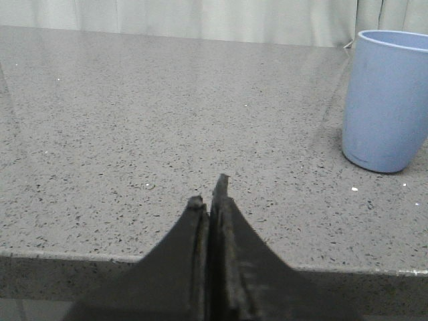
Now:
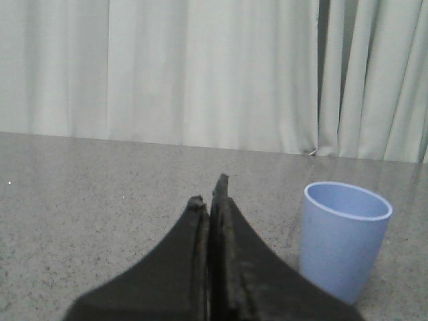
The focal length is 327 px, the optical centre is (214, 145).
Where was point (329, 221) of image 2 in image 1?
[392, 58]
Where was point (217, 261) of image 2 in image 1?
on the gripper
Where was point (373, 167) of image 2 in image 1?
hidden
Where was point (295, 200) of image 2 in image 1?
[331, 84]
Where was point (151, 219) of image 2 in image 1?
[171, 96]
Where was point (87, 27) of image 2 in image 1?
out of view
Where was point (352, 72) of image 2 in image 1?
out of view
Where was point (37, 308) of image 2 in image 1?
[50, 164]
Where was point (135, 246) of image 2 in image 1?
[155, 117]
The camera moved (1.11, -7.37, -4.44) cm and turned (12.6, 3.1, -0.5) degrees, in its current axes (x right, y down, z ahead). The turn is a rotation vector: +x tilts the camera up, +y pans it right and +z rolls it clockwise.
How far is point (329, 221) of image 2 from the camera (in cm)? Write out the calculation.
Match in image 1: (392, 58)
Lens distortion: small
Corrected for the turn = (392, 58) rotated by (-12.6, -3.1, 0.5) degrees = (365, 135)
Shift in y = 135 − 221 = -86 px
Pixels from centre = 135 − 145 = -10 px
Depth = (focal length × move down − pixels from centre × move ahead) / shift = (327 × (-7.37) − (-10) × (-4.44)) / (-86) = (-2409.99 − 44.4) / (-86) = -2454.39 / (-86) = 28.5 cm
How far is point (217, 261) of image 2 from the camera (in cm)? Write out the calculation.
Match in image 1: it moves with the camera, so can't triangulate
Depth ≈ 9.3 cm
